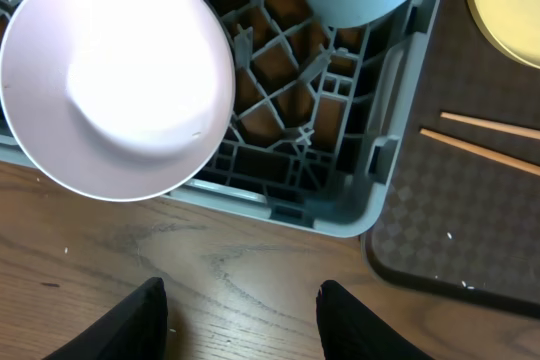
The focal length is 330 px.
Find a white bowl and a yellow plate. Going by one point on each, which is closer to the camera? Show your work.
White bowl: at (116, 78), depth ≈ 19.0 cm
Yellow plate: at (518, 23), depth ≈ 28.0 cm
Comparison: 19.0 < 28.0
Closer: white bowl
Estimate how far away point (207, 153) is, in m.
0.168
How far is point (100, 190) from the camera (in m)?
0.173
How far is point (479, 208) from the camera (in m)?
0.304
